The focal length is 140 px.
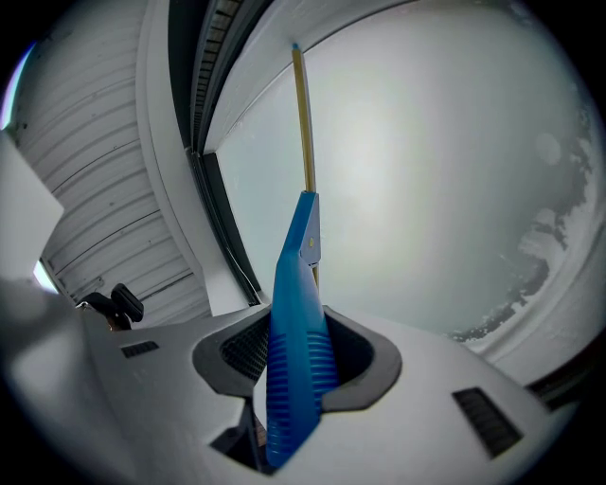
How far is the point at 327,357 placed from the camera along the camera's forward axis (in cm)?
6.5

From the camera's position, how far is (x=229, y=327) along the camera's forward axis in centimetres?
6.2

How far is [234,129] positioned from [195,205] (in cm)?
105.4

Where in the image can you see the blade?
(304, 124)

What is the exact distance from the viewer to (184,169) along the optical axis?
869 millimetres

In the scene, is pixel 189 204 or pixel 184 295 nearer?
pixel 189 204

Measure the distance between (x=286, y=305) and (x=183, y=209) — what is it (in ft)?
4.420

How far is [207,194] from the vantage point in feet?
1.540

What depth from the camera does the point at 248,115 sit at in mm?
204

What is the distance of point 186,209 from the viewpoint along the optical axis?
98.8 cm

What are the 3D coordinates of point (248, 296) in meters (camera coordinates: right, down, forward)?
(-0.297, 0.314, 0.749)

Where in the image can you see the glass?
(445, 170)

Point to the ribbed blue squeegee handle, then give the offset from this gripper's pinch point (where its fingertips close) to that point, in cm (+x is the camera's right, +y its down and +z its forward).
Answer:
[295, 370], offset (0.4, 1.5, -4.8)

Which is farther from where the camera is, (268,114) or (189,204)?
(189,204)

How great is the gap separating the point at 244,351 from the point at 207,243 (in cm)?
140.3

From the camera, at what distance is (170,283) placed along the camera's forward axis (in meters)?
1.284

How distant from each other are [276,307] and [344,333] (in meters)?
0.044

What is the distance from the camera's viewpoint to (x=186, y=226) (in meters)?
1.027

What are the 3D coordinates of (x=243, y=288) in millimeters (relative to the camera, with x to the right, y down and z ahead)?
(-305, 256, 709)

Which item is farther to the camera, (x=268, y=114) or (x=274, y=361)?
(x=268, y=114)
